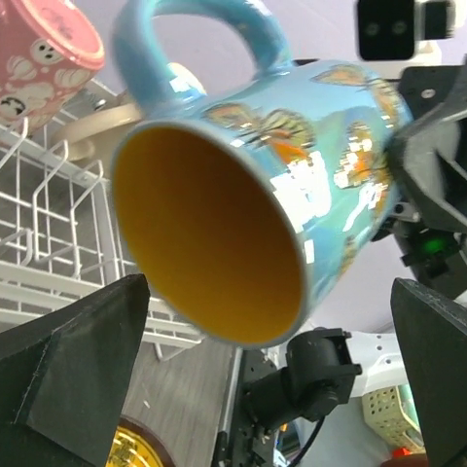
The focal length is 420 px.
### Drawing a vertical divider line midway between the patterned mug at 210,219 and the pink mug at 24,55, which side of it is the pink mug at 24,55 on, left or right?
Left

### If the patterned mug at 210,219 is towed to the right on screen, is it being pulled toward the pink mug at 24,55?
No

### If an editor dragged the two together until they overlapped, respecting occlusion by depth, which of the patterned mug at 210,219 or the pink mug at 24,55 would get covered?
The pink mug

